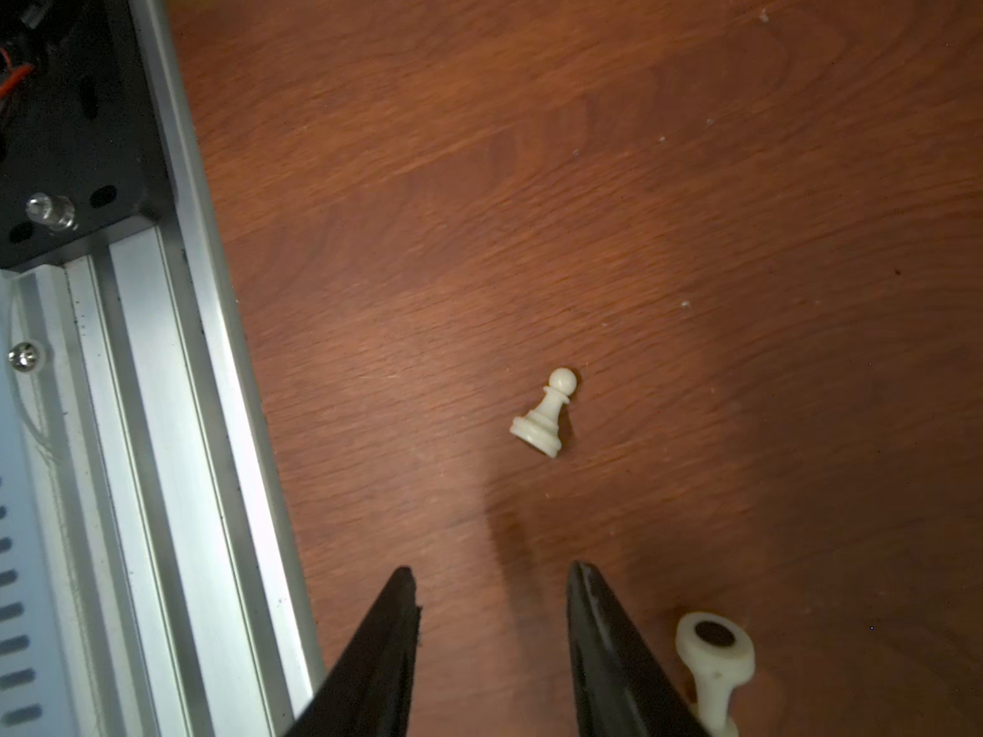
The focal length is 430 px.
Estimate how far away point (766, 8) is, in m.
0.136
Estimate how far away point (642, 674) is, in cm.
6.5
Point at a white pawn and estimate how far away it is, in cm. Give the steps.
Pixel: (533, 429)
Edges: (530, 444), (573, 374)
Size in pixels = √((573 − 530)² + (444 − 374)²) = 82 px
Physical size ≈ 2.4 cm
Depth = focal length × physical size / size in pixels = 430 × 2.4 / 82 = 12.6 cm
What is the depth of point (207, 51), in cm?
16.1
